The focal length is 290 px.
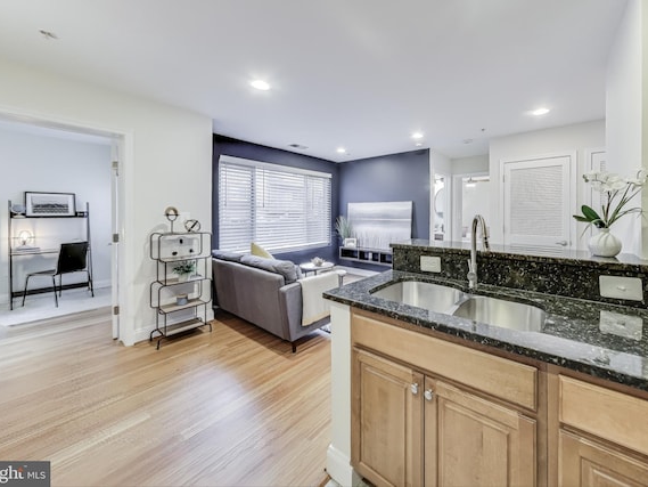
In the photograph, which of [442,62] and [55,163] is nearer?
[442,62]

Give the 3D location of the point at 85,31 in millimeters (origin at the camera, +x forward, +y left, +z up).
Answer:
(2035, 1584, 1417)

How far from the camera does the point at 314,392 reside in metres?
2.22

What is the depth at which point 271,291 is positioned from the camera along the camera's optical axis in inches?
116

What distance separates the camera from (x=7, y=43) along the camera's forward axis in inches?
86.4

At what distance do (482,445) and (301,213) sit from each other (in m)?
5.14

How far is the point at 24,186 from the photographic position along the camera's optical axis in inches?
184

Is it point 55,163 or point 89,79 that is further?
point 55,163

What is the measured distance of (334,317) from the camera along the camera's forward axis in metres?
1.41

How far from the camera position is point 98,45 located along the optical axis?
218cm

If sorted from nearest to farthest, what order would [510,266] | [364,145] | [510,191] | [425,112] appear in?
[510,266] → [425,112] → [510,191] → [364,145]

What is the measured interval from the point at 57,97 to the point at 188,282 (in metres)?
1.98

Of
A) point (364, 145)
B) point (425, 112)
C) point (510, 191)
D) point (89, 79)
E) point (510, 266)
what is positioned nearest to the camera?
point (510, 266)

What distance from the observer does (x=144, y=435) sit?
182cm

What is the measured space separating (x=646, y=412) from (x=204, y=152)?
395cm

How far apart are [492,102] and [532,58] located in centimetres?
84

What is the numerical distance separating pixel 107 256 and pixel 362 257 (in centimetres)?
480

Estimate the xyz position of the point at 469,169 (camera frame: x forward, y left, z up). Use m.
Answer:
(5.75, -2.93, 1.48)

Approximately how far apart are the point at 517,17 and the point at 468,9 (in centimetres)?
35

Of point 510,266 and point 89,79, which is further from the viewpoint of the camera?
point 89,79

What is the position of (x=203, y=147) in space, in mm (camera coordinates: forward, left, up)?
(3576, 1431, 1144)

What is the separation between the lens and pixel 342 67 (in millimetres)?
2429

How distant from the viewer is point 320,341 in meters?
3.13
